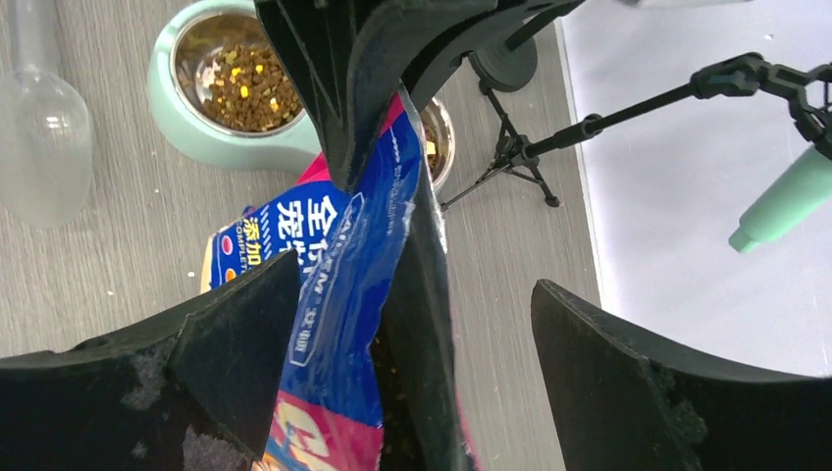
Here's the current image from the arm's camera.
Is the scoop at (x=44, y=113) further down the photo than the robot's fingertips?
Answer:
No.
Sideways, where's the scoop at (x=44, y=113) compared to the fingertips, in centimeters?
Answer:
Left by 29.5 cm.
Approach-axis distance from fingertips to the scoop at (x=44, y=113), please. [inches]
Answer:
About 8.1 in.
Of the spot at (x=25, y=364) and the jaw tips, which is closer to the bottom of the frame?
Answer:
The spot at (x=25, y=364).
